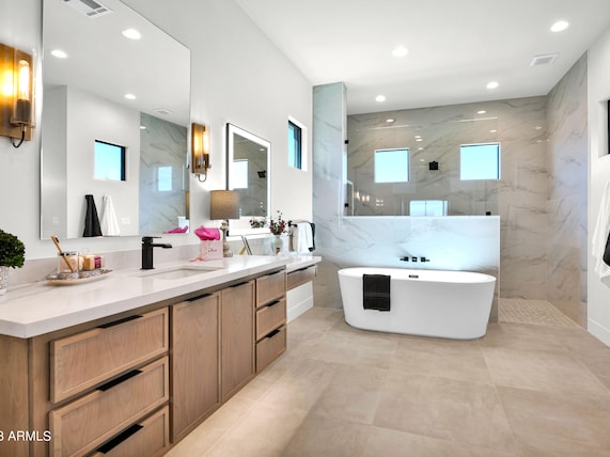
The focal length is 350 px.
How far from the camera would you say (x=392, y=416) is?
81.4 inches

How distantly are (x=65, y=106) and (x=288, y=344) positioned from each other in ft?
8.09

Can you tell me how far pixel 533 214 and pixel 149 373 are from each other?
559cm

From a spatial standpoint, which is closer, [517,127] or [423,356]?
[423,356]

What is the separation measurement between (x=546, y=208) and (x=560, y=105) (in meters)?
1.48

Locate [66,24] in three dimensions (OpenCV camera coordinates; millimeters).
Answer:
(-1185, -1020, 1808)

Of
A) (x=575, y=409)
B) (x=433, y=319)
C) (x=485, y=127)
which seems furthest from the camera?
(x=485, y=127)

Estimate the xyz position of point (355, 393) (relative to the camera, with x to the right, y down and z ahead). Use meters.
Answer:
(0.34, 1.10, 2.36)

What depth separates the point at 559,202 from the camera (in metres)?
4.67

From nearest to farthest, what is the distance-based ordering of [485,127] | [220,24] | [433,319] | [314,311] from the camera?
1. [220,24]
2. [433,319]
3. [314,311]
4. [485,127]

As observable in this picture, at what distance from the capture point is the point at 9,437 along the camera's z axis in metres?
1.18

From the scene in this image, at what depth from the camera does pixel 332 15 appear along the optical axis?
3.23 metres

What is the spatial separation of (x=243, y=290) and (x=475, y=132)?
16.1ft

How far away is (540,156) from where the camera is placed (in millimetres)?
5231

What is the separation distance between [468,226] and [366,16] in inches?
101

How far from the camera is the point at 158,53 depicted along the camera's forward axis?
233cm

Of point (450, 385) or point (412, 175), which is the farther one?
point (412, 175)

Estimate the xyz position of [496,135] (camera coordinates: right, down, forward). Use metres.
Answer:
(2.99, -1.46, 5.45)

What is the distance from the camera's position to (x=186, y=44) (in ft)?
8.39

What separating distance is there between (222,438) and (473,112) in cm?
565

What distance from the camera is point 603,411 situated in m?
2.07

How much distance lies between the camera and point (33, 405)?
1.15 m

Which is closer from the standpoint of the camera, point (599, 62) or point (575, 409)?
point (575, 409)
